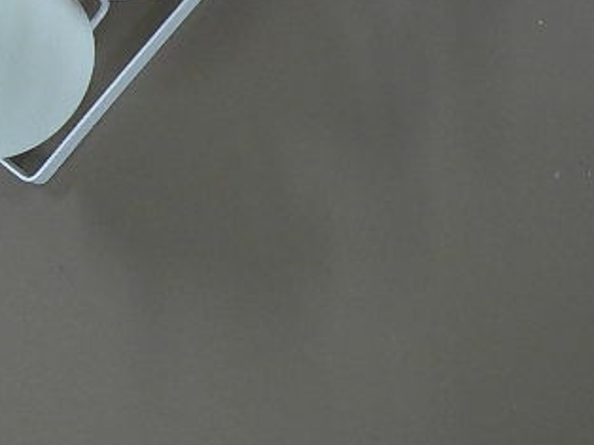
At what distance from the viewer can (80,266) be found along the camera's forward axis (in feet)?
1.356

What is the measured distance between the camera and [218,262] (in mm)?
410

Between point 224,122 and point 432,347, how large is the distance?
0.464 ft

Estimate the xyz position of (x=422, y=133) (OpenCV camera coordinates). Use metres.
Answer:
(0.059, -0.042, 0.407)

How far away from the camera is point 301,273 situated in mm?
407

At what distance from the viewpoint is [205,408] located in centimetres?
40.6

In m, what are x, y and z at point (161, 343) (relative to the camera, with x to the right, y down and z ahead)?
(-0.060, 0.054, 0.409)

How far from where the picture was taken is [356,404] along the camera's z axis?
1.317 ft

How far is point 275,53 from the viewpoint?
0.414 metres

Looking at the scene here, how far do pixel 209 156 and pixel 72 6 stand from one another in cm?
10.9

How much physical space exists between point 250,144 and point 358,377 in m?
0.118

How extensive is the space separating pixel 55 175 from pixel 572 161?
0.786 feet

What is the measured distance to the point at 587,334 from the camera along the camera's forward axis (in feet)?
1.302

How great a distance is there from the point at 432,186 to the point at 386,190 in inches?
0.84

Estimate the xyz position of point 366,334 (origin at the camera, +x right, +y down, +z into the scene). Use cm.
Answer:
(3.2, 5.1, 40.3)

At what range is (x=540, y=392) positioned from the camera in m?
0.396

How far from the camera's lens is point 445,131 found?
16.01 inches

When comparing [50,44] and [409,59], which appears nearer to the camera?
[50,44]

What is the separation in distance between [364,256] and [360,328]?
33mm

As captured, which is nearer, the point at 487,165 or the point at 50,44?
the point at 50,44
